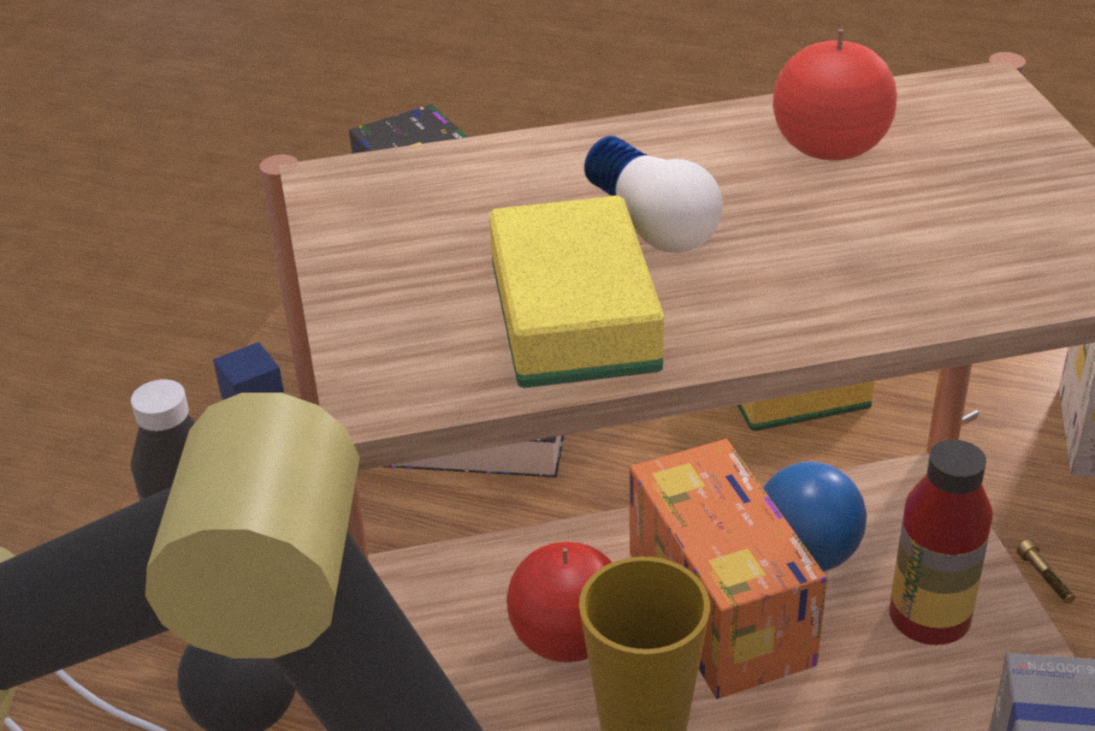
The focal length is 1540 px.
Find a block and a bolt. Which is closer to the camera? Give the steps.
Block: pixel (247, 372), depth ~ 107.8 cm
Bolt: pixel (1044, 569), depth ~ 94.2 cm
Comparison: 94.2 < 107.8
Answer: bolt
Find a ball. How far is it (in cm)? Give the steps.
Position in the image: (232, 691)
Edge pixels: (177, 683), (289, 703)
Apparent size = sqrt((289 - 177)**2 + (703 - 683)**2) = 114 px
Physical size ~ 6.2 cm
Depth = focal length * physical size / apparent size = 1540 * 6.2 / 114 = 83.8 cm
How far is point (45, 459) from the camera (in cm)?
229.4
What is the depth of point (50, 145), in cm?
302.2
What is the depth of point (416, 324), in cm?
67.3
